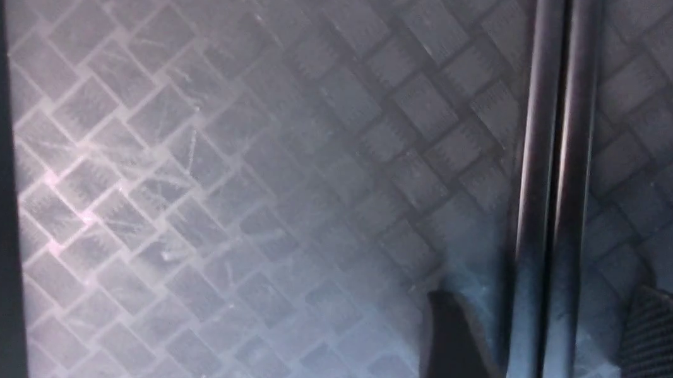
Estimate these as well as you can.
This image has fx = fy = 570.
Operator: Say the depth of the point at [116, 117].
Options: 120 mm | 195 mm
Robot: 120 mm
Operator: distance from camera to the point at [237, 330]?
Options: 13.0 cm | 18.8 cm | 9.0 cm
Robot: 13.0 cm
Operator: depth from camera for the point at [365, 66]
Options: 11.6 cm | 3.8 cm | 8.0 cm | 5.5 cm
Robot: 11.6 cm
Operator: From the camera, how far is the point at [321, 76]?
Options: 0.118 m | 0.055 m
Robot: 0.118 m
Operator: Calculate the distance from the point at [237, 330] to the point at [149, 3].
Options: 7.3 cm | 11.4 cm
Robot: 7.3 cm
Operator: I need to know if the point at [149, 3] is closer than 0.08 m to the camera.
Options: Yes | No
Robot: No
